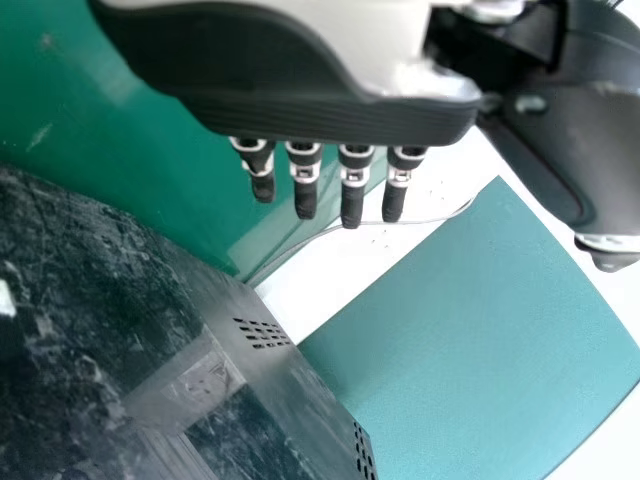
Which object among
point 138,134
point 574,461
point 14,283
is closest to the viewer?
point 14,283

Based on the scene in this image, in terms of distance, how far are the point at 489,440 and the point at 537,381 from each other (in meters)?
0.12

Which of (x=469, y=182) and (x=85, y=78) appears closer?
(x=85, y=78)

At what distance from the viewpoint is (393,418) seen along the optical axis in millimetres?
569

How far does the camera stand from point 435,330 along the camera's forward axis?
23.39 inches

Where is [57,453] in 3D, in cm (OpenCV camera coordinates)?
(-6.6, 5.5, 7.1)

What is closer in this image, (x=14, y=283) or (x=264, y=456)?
(x=14, y=283)

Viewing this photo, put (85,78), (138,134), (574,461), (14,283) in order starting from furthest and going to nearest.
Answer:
(574,461) > (138,134) > (85,78) > (14,283)

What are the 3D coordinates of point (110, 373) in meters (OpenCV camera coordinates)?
(-0.072, 0.048, 0.111)

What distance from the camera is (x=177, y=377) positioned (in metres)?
0.14

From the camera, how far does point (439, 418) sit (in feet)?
1.84

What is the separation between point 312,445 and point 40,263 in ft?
0.60

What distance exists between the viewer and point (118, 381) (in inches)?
4.38

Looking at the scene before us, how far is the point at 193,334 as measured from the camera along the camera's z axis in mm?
184

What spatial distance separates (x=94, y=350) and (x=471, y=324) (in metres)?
0.58

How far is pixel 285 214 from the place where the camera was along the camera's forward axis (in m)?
0.46

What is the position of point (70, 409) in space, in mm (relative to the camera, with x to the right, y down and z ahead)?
(-70, 50, 85)

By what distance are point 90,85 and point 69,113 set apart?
0.02 meters

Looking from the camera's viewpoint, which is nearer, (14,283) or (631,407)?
(14,283)

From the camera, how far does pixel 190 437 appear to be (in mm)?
121

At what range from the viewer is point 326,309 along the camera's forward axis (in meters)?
0.61

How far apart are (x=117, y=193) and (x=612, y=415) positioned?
31.11 inches

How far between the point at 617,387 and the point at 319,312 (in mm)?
552
